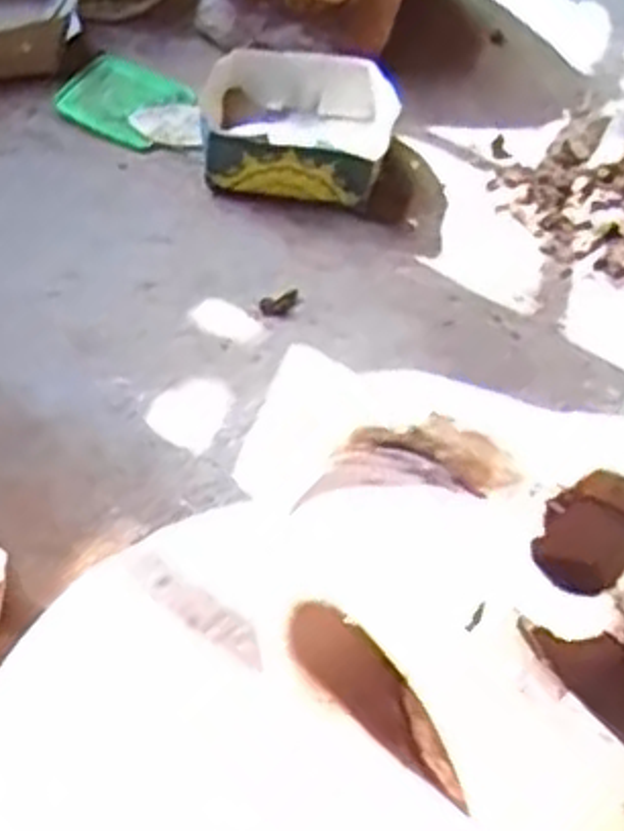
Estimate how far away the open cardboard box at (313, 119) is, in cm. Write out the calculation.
Endpoints: (200, 105), (402, 106)
Physical size ~ 23.2 cm
Size in the image = sqrt((402 - 200)**2 + (106 - 105)**2) = 202 px
Focal length ~ 1140 px
Distance from the camera = focal length * physical size / size in the image = 1140 * 23.2 / 202 = 130.9 cm
